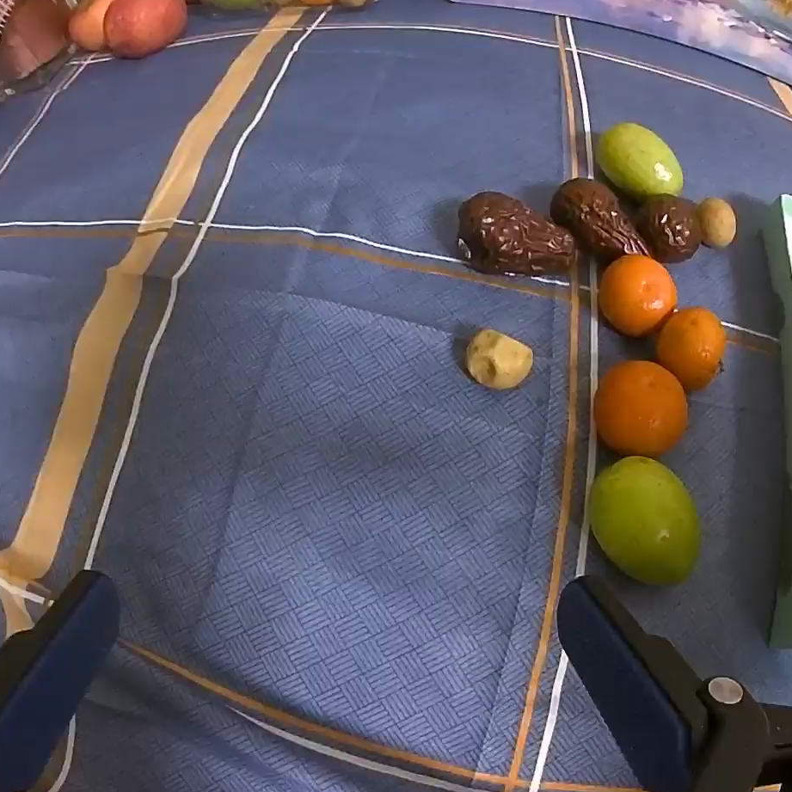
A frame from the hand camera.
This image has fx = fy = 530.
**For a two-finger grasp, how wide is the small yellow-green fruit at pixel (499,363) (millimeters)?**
Approximately 25 mm.

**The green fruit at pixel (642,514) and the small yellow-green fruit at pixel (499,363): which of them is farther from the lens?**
The small yellow-green fruit.

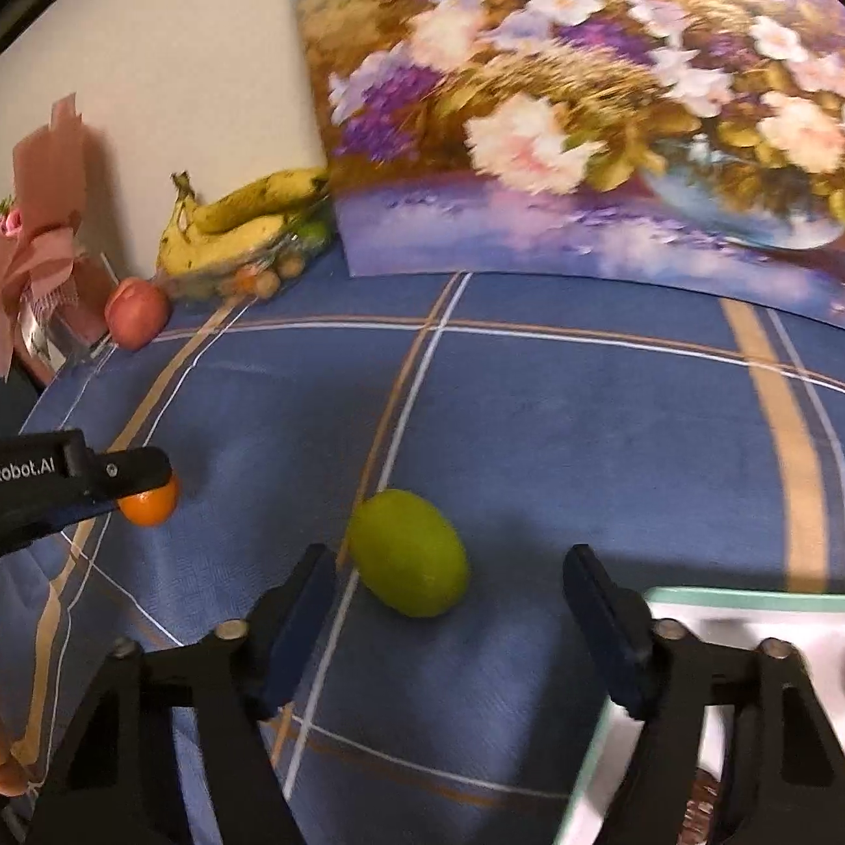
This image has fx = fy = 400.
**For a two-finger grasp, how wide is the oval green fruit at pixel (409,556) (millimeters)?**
Approximately 49 mm.

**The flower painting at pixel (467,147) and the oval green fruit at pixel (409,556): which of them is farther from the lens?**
The flower painting.

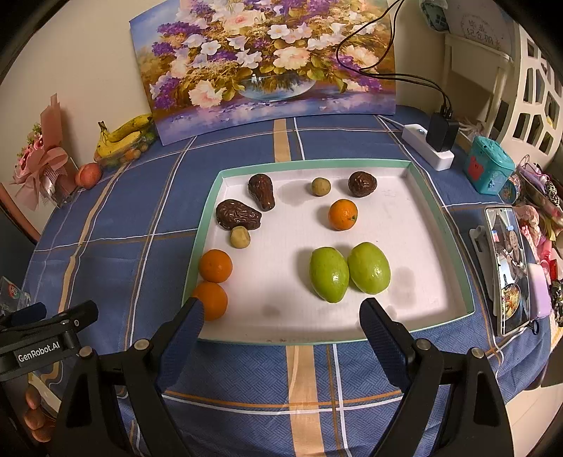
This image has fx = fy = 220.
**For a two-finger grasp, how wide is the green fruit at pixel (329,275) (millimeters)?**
Approximately 35 mm.

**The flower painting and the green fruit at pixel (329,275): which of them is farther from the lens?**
The flower painting.

